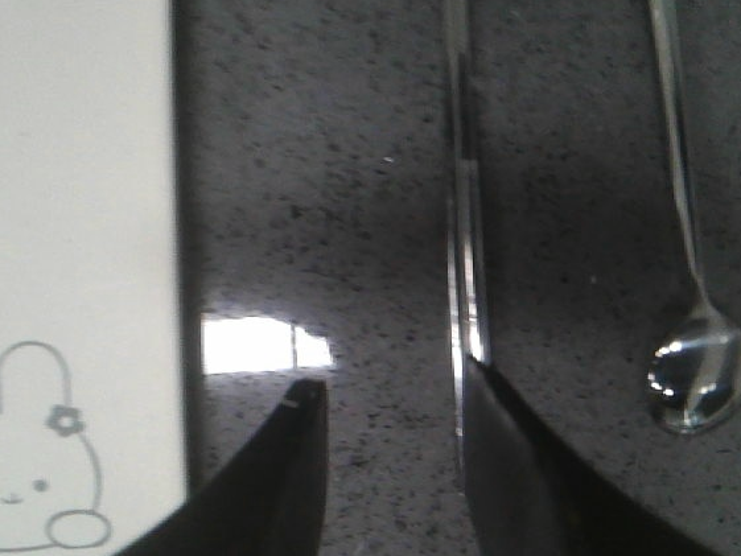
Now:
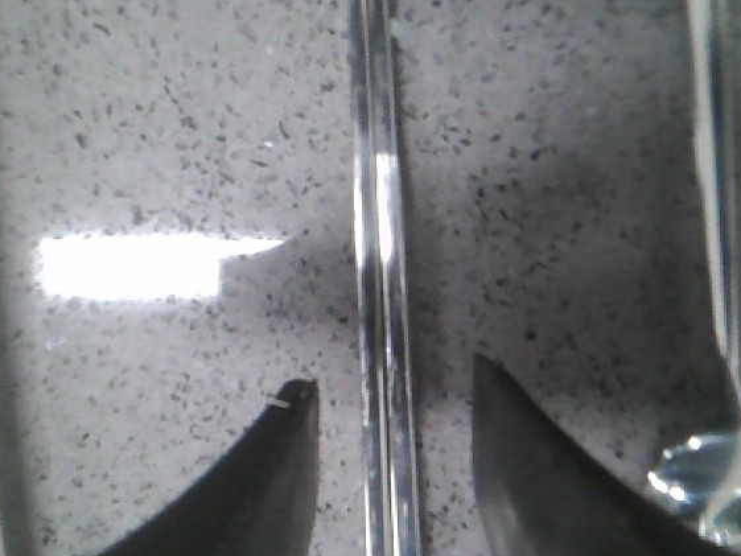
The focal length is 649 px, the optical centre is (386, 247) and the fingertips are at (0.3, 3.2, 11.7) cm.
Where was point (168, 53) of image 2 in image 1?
[321, 102]
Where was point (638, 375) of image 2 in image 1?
[638, 302]
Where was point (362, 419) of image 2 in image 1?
[450, 349]
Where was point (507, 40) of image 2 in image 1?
[544, 85]
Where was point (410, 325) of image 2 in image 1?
[483, 279]
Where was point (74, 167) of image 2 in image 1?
[253, 180]
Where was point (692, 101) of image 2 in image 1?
[662, 119]
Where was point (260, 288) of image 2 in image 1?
[378, 258]
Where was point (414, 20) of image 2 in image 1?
[484, 75]
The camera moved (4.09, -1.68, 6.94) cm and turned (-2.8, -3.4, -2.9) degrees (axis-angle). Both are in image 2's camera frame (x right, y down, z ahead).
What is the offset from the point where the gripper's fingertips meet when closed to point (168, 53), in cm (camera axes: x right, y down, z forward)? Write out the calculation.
In image 1: (321, 102)
Lens distortion: small
Without the rotation = (321, 102) rotated by (2.8, 3.4, 2.9) degrees = (367, 67)
Shift in x = 367 - 168 = 199 px
Pixels from centre = 367 - 386 = -19 px
Depth = (focal length × move right - pixels from centre × move ahead) / shift = (649 × 4.09 - (-19) × 6.94) / 199 = (2654.41 - (-131.86)) / 199 = 2786.27 / 199 = 14.0 cm
Right of the camera = (x - centre x) × depth / focal length = (168 - 386) × 14.0 / 649 = -4.7 cm
Down from the camera = (y - centre y) × depth / focal length = (53 - 247) × 14.0 / 649 = -4.2 cm
Offset = (right, down, depth) - fingertips = (-4.7, -4.2, 14.0) - (0.3, 3.2, 11.7) = (-5.0, -7.4, 2.3) cm
Is that point where the fingertips would close? no
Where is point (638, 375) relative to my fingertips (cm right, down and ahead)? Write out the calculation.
In image 1: (638, 302)
Lens distortion: small
Without the rotation = (638, 302) rotated by (2.8, 3.4, 2.9) degrees = (680, 285)
Shift in y = 285 - 375 = -90 px
Pixels from centre = 285 - 247 = 38 px
Depth = (focal length × move down - pixels from centre × move ahead) / shift = (649 × (-1.68) - 38 × 6.94) / (-90) = (-1090.32 - 263.72) / (-90) = -1354.04 / (-90) = 15.0 cm
Right of the camera = (x - centre x) × depth / focal length = (638 - 386) × 15.0 / 649 = 5.8 cm
Down from the camera = (y - centre y) × depth / focal length = (375 - 247) × 15.0 / 649 = 3.0 cm
Offset = (right, down, depth) - fingertips = (5.8, 3.0, 15.0) - (0.3, 3.2, 11.7) = (5.5, -0.2, 3.3) cm
Is that point where the fingertips would close? no
